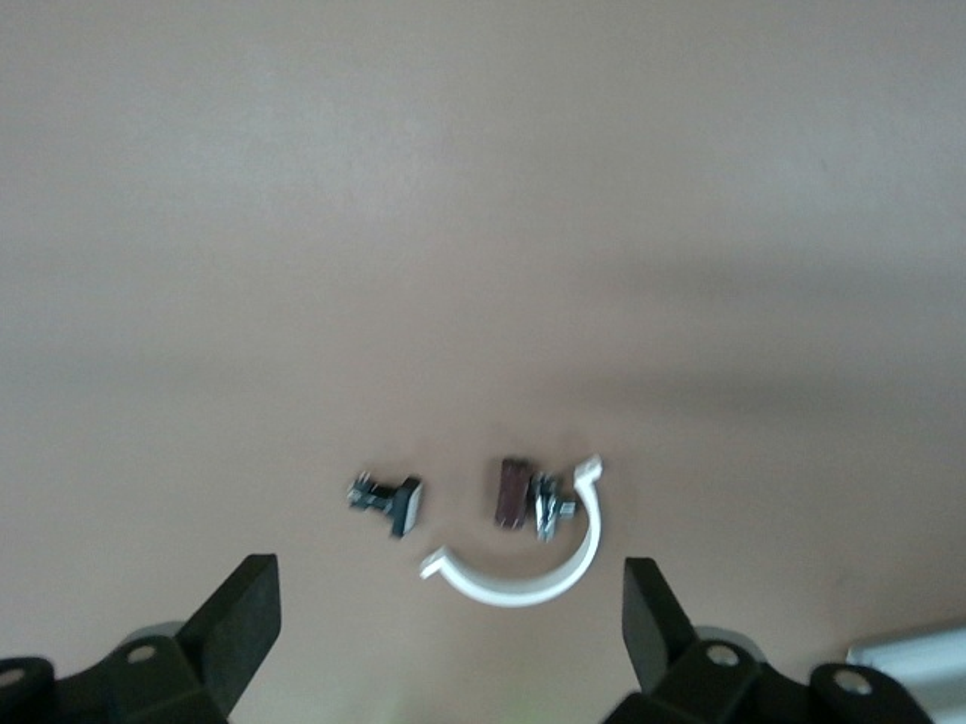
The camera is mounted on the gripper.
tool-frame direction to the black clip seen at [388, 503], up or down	down
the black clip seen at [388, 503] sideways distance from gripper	8.2 centimetres to the left
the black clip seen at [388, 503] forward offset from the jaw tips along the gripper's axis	36.9 centimetres
